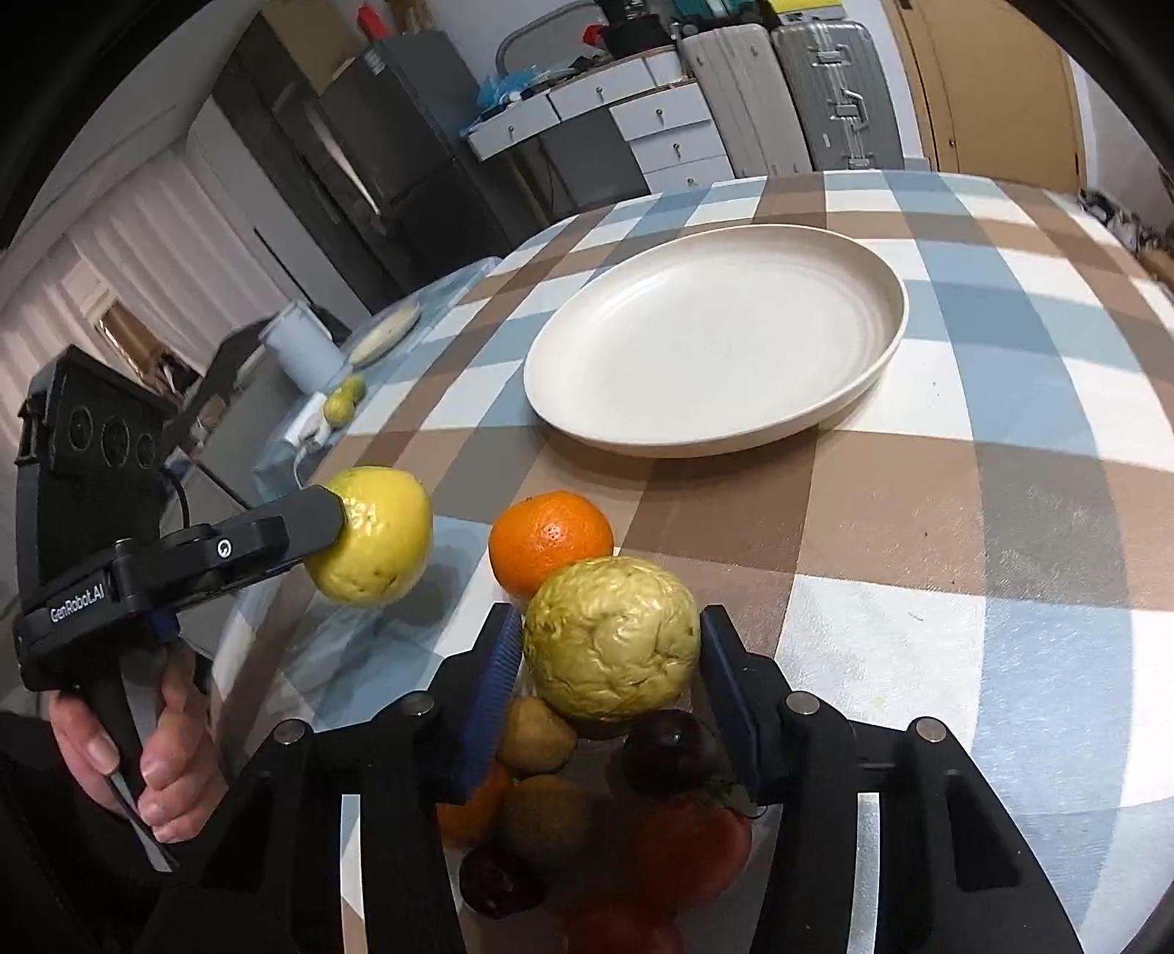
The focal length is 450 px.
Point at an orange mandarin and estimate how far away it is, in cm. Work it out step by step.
Location: (549, 540)
Endpoints: (492, 567), (599, 509)
Size in pixels = sqrt((599 - 492)**2 + (567 - 509)**2) = 122 px
Real size ~ 4.2 cm
Distance = focal length * real size / size in pixels = 450 * 4.2 / 122 = 15.5 cm
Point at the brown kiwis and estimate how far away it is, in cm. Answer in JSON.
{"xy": [535, 734], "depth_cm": 11.5}
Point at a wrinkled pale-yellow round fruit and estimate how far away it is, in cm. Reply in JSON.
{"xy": [613, 639], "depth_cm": 10.4}
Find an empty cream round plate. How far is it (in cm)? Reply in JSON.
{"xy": [734, 434], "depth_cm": 14.4}
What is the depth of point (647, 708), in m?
0.107
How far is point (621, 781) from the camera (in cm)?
11.7
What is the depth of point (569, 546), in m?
0.142
